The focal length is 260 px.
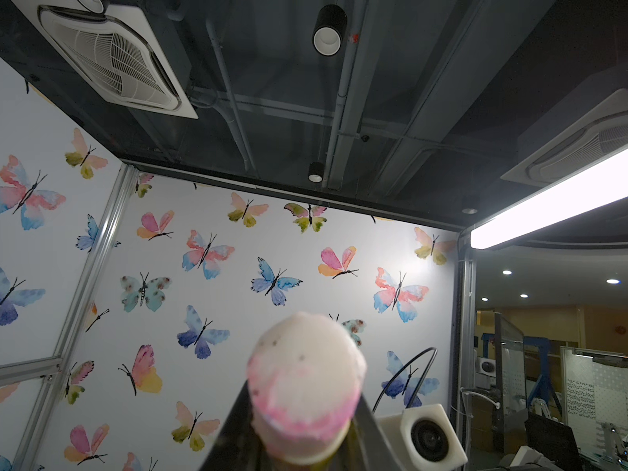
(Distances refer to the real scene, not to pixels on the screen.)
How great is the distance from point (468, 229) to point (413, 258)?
15.6cm

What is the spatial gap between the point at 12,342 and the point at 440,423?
2.768 ft

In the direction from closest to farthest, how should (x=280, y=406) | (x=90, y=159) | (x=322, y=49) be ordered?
(x=280, y=406) → (x=90, y=159) → (x=322, y=49)

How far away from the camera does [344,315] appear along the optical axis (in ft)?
2.393

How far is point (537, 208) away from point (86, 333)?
110.2cm

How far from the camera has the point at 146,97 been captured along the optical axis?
2.075 metres

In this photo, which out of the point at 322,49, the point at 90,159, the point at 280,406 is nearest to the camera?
the point at 280,406

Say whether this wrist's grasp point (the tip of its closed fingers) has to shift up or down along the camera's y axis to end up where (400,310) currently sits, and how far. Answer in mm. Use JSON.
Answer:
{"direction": "down", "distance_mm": 142}

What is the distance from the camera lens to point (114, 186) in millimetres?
749

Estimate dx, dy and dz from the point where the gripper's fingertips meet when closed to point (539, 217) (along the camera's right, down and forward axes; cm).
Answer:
(43.0, -8.4, 43.8)

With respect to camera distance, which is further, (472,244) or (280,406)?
(472,244)

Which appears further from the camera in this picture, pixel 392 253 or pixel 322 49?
pixel 322 49

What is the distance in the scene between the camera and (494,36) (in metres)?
1.756

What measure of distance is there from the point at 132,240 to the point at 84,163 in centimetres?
22.3

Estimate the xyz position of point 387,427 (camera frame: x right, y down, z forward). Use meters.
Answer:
(0.046, 0.115, 0.170)

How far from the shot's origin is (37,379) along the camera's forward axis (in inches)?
23.65

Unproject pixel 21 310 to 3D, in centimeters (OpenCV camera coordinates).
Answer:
(-66.2, 15.8, 54.5)

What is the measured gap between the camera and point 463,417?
66.0 cm

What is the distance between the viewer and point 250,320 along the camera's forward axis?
71.2cm

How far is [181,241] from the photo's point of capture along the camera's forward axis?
75.1 centimetres

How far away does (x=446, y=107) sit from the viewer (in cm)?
231.4

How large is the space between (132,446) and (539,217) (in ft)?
3.383

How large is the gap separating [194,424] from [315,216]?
609 mm

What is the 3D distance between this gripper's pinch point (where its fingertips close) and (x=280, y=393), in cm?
4.4

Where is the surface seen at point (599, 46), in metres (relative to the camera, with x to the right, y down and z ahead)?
(1.934, -1.211, 1.971)

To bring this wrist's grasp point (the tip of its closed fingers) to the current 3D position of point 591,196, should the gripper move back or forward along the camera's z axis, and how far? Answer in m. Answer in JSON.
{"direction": "forward", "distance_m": 0.354}

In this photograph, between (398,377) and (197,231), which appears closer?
(398,377)
